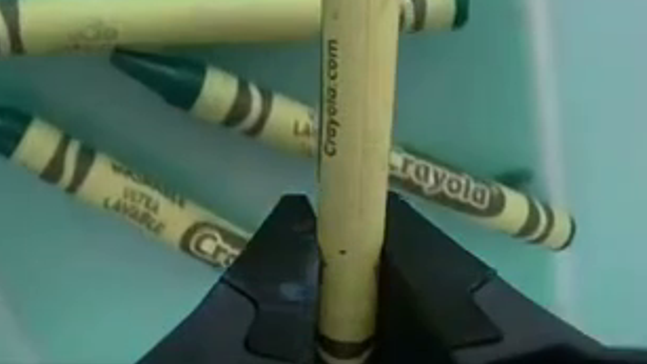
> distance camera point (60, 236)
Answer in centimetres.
12.2cm
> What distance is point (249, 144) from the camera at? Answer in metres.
0.123m
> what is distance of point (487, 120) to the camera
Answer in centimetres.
13.4cm
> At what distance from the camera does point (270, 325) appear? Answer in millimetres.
66mm
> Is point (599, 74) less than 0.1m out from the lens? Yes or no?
no
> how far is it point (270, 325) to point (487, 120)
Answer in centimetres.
8.1cm
